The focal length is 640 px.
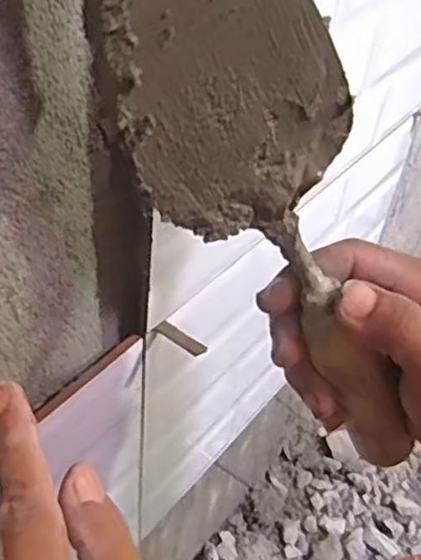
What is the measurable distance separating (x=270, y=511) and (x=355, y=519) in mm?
121

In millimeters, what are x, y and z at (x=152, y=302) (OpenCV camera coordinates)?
(-32, 13, 355)

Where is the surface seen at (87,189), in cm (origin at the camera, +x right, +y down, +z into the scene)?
(-5.7, -4.1, 29.9)

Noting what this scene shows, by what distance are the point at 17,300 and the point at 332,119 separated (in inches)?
6.24

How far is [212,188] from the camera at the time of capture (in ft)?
0.907

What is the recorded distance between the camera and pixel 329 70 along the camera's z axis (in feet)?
0.841

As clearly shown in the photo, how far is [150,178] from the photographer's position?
0.264m

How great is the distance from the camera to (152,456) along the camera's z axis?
18.94 inches

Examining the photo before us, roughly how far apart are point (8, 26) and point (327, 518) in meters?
0.791

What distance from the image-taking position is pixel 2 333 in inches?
11.50

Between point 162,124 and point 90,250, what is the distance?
0.095 m

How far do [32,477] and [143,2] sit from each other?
0.171m

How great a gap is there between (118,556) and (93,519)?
0.061 feet

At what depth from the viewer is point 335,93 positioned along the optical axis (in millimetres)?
265

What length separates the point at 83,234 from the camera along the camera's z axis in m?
0.312

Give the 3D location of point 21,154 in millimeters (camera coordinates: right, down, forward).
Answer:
(-75, -49, 255)

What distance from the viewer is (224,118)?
255mm

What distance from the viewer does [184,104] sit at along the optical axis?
0.245m
